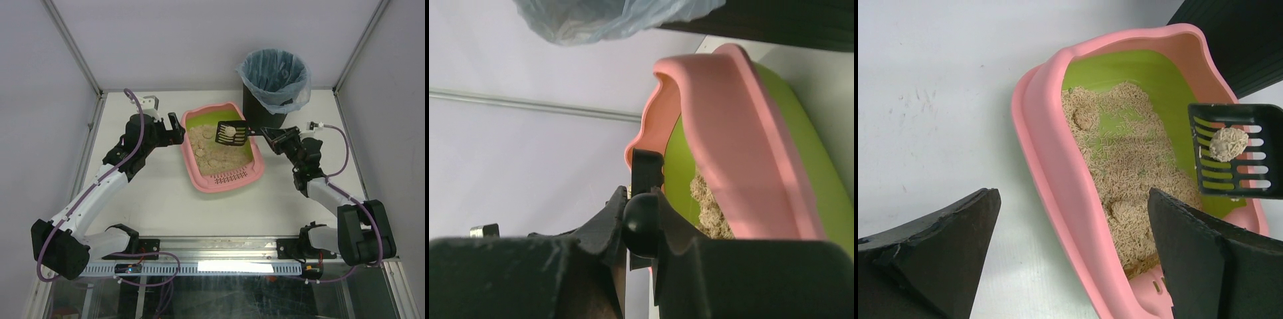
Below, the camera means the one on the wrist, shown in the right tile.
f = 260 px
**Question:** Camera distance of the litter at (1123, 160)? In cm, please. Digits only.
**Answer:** 40.6

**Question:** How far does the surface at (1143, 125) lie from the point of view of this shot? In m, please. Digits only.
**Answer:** 0.436

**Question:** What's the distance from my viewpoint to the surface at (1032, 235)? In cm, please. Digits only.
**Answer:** 34.5

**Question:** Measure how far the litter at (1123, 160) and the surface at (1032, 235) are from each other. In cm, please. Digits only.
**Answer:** 17.8

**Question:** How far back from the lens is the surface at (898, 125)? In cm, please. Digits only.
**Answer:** 32.9

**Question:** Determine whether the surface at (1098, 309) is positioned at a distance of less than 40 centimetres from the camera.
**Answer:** yes

